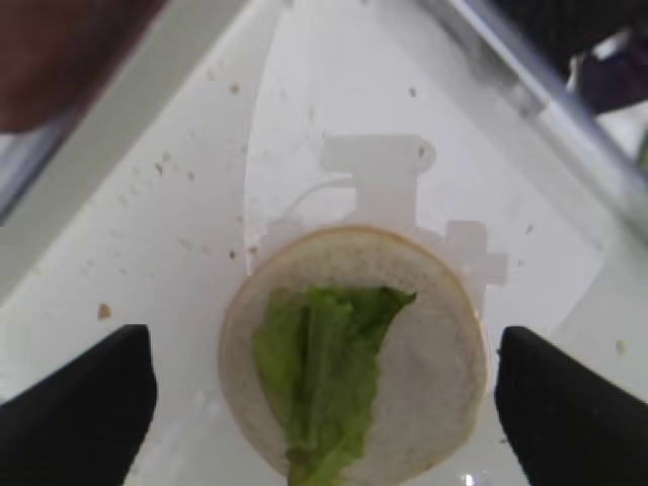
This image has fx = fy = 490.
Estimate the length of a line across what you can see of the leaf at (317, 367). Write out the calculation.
True size ~ 6.4 cm
Edge pixels: (287, 457), (344, 287)
Apparent size = sqrt((344 - 287)**2 + (457 - 287)**2) = 179 px
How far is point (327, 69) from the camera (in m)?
0.171
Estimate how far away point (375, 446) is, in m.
0.181
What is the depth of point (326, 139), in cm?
17.5
